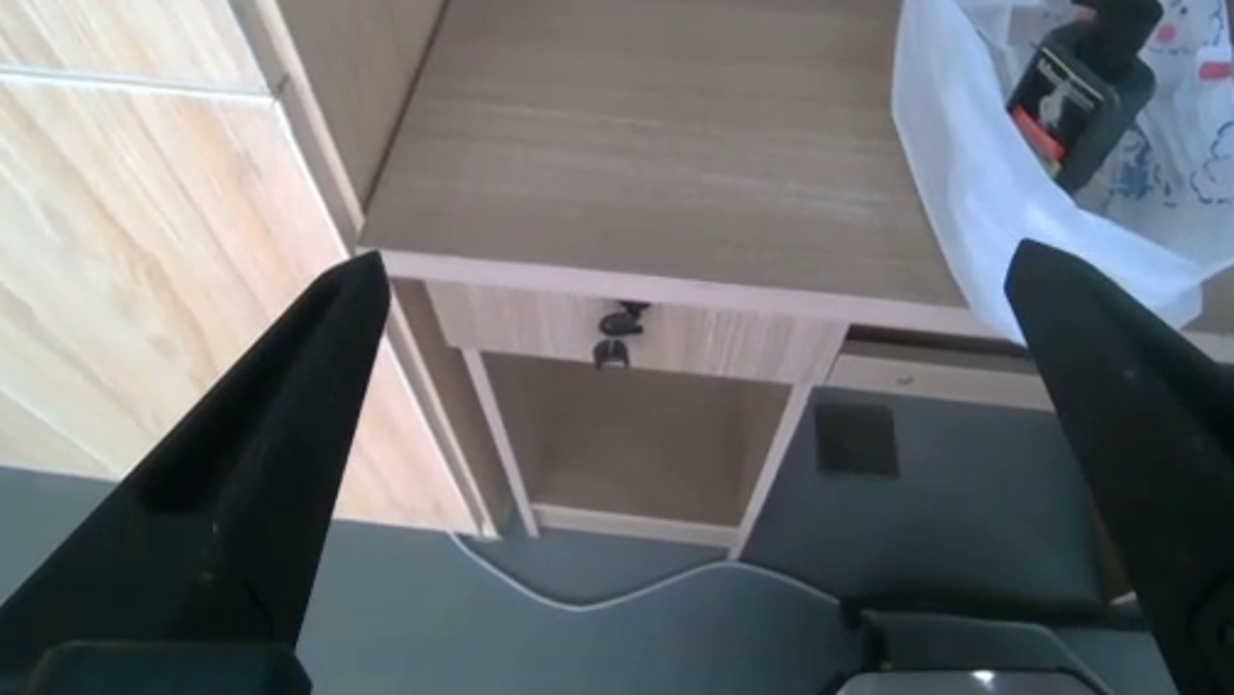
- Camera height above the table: 408 millimeters.
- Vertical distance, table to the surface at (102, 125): 78 millimeters.
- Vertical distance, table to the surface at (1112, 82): 98 millimeters.
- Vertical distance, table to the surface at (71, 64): 122 millimeters.
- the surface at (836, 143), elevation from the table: 0 millimeters.
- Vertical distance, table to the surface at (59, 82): 109 millimeters.
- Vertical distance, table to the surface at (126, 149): 58 millimeters.
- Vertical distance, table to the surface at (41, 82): 107 millimeters.
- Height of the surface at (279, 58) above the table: 123 millimeters.
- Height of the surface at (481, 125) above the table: 0 millimeters.
